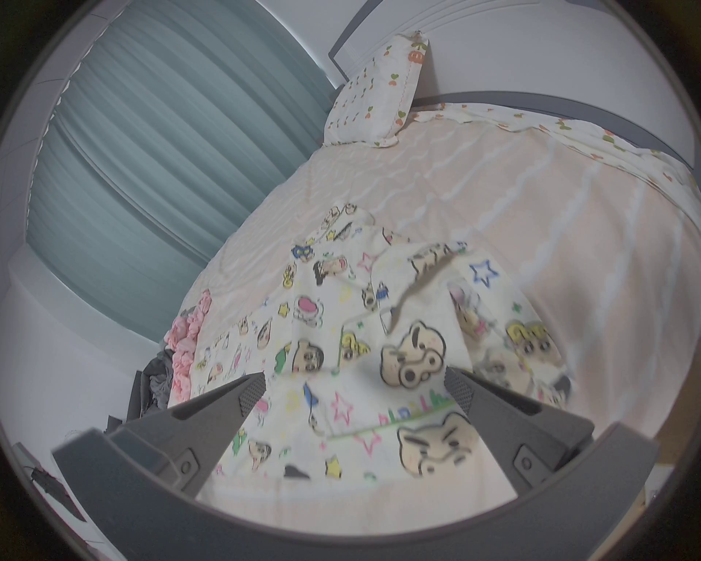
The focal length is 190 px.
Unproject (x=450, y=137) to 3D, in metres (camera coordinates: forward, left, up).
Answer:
(0.312, -0.212, 0.305)

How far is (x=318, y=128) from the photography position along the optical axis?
1192 mm

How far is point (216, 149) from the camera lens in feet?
3.19

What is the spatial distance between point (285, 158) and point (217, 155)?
0.49 metres

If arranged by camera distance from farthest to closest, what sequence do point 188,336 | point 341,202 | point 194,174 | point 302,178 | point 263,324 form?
point 194,174 → point 302,178 → point 188,336 → point 341,202 → point 263,324

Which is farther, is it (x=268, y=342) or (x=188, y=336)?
(x=188, y=336)

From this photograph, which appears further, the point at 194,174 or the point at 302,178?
the point at 194,174

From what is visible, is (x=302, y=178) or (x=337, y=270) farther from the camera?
(x=302, y=178)

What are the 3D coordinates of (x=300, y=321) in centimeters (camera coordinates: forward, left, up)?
(23.9, 6.5, -5.3)

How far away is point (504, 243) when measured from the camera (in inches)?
6.23

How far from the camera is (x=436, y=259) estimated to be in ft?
0.53

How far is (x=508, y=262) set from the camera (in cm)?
14.6

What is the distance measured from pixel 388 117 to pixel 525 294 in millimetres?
579

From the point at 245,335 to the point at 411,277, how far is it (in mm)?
327

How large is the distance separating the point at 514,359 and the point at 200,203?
175.1 cm

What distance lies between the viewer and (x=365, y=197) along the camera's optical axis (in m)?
0.34

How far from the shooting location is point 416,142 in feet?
1.24

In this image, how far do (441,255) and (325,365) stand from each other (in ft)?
0.53

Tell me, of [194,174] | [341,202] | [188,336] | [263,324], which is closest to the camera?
[263,324]

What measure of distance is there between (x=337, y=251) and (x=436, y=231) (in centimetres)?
13.8

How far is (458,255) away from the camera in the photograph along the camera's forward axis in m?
0.17

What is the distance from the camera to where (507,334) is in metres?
0.12

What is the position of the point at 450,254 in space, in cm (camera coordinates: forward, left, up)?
(16.6, -9.5, 2.5)
